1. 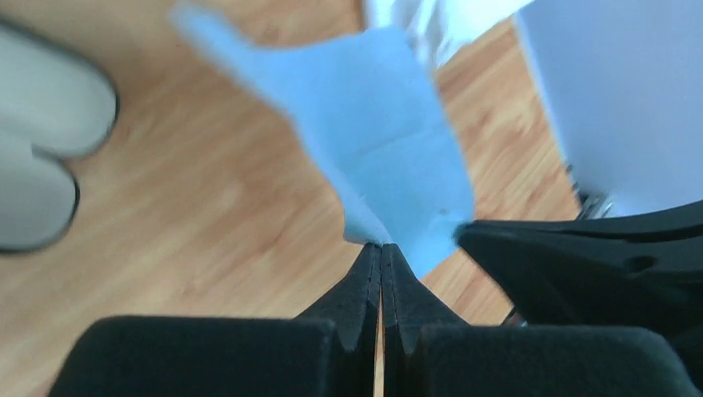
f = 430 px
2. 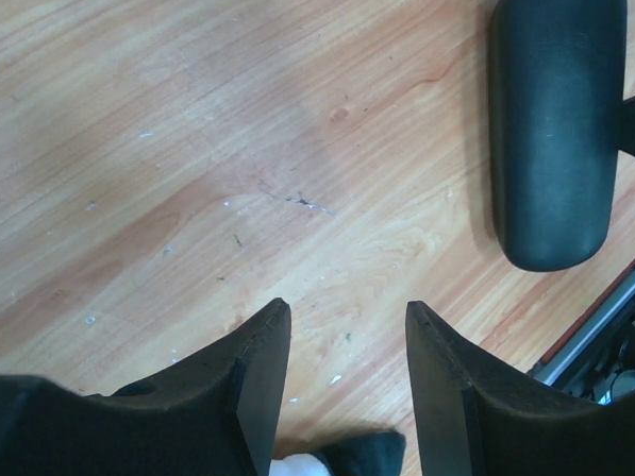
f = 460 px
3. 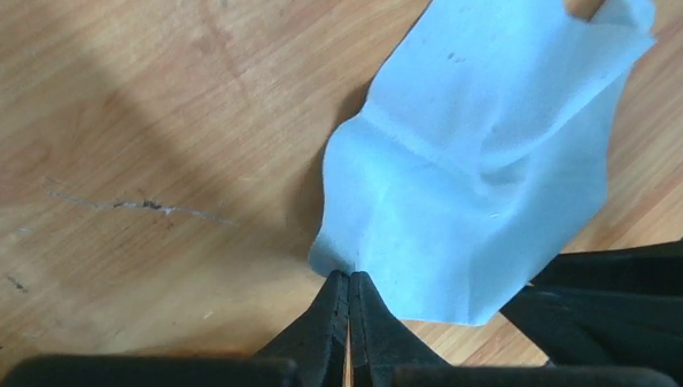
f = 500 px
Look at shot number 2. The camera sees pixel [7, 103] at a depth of six inches.
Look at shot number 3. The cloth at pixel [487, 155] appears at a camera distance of six inches.
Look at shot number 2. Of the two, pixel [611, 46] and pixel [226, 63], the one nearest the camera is pixel [226, 63].
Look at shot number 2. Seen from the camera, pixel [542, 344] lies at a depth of fourteen inches.
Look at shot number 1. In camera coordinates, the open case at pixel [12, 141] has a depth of nine inches.
